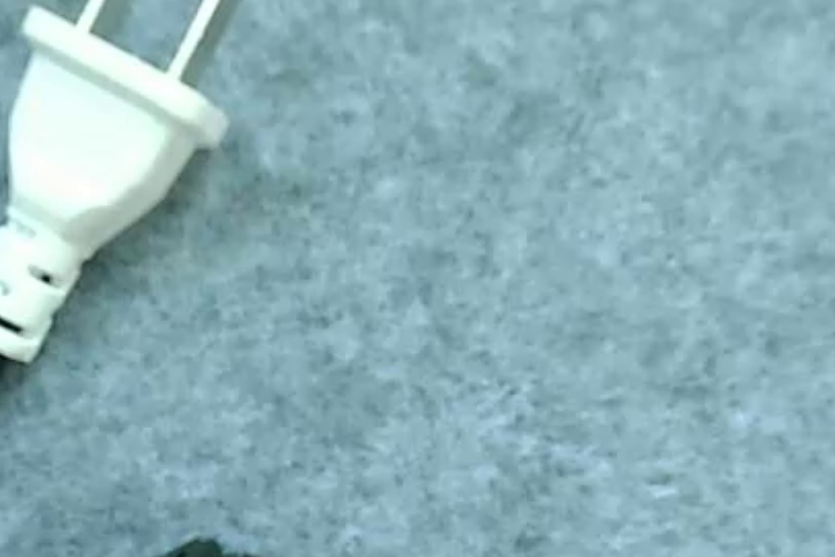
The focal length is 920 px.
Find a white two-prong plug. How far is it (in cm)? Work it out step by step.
Pixel: (107, 126)
Opposite edges: (10, 126), (185, 163)
Size in pixels = √((185 − 10)² + (163 − 126)²) = 179 px
Actual size ≈ 2.1 cm
Depth = focal length × actual size / size in pixels = 920 × 2.1 / 179 = 10.8 cm
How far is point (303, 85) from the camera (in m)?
0.120
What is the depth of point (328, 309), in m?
0.120
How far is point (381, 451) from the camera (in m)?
0.120
